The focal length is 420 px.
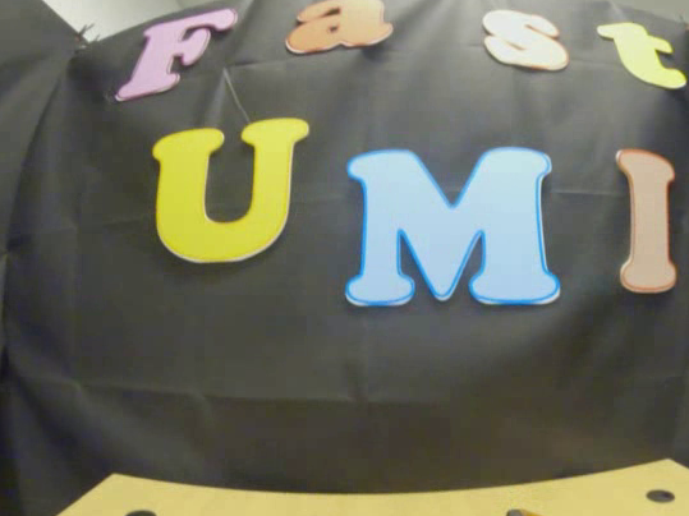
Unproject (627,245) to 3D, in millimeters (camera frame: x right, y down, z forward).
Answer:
(480, -46, 588)

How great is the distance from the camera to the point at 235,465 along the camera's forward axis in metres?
0.627

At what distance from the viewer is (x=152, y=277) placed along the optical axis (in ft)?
2.225

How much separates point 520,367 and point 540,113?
50.6 centimetres

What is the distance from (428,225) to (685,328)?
53.5 centimetres

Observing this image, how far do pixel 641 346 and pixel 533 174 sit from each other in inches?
15.58

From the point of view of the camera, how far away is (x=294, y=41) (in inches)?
27.59

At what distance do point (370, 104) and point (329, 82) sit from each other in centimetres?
9.4

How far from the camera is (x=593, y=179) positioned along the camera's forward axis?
0.608 metres

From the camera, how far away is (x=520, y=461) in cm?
57.0

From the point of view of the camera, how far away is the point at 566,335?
0.588m

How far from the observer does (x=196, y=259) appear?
667mm

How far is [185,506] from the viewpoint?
0.550 m

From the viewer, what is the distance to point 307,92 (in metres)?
0.678

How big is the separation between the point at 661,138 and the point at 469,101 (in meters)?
0.392

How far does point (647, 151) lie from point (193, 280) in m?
0.863

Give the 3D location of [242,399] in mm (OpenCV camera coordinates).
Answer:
(-180, 260, 637)

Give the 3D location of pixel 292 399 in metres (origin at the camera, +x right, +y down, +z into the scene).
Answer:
(-0.091, 0.257, 0.628)
